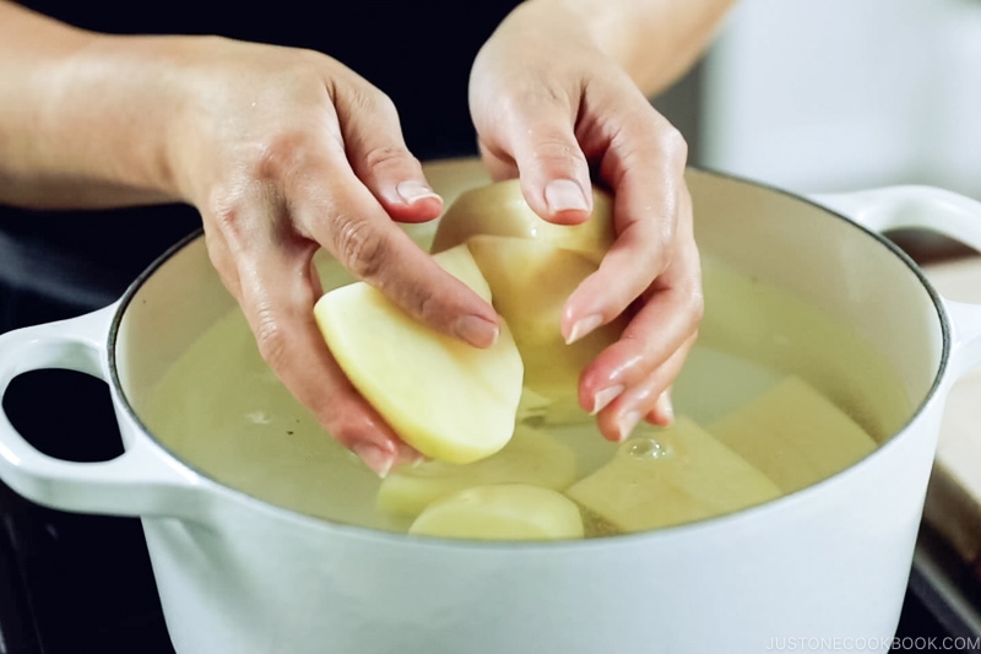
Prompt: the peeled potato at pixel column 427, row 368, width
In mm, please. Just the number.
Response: 57

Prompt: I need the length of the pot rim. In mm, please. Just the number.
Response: 234

